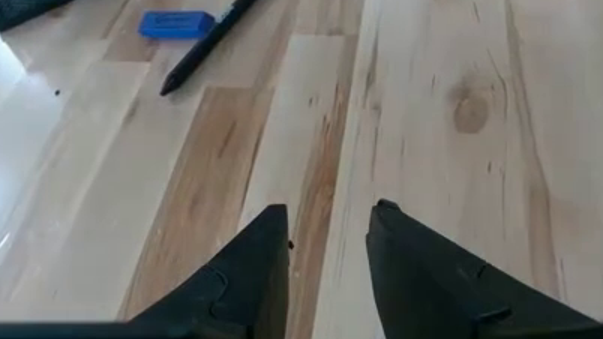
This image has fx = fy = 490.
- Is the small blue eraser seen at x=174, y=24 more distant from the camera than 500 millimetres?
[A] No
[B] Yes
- [A]
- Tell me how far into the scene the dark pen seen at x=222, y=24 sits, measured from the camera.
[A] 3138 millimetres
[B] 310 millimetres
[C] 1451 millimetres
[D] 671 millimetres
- [B]
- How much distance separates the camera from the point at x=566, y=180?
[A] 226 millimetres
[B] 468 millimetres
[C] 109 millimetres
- [A]
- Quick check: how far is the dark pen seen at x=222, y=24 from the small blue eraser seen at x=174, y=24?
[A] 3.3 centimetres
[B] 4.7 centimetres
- [A]
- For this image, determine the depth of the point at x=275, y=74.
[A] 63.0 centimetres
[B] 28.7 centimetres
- [B]
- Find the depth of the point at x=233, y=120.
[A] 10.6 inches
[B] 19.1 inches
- [A]
